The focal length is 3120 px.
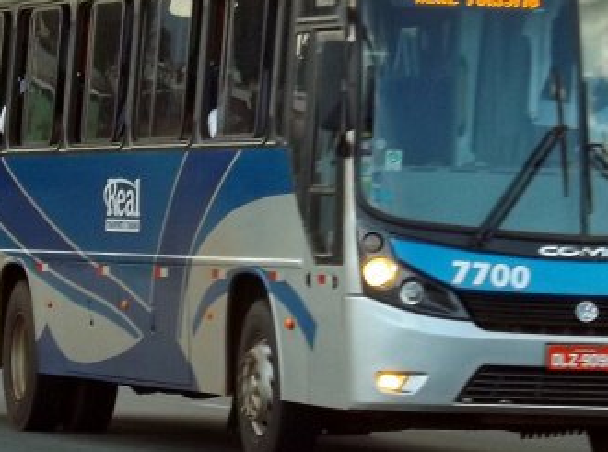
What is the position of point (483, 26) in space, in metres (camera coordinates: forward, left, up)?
(15.75, -0.91, 1.01)

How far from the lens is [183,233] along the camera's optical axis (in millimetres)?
17944

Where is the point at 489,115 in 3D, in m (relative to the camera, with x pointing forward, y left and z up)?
(15.60, -0.93, 0.55)

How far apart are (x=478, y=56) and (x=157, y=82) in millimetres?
3370

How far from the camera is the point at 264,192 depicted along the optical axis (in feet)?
54.8

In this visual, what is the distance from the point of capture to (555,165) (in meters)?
15.6

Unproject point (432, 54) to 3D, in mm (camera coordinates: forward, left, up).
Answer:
(15719, -645, 864)

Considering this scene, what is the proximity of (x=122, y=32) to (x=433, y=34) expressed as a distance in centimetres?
390

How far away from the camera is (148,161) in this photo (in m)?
18.5

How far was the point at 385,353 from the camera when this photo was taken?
15.3 m

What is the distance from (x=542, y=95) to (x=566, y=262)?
88cm

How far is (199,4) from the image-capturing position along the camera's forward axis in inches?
710

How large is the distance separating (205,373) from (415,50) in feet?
8.73

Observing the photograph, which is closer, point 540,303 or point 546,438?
point 540,303

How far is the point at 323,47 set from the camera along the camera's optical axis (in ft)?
51.2

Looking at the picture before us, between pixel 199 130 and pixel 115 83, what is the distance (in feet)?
5.13

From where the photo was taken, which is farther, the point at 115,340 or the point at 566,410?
the point at 115,340

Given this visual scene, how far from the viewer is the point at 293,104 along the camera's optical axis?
1635 cm

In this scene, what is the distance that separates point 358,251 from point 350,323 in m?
0.36

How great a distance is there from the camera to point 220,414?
74.0 ft

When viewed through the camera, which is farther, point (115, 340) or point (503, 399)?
point (115, 340)
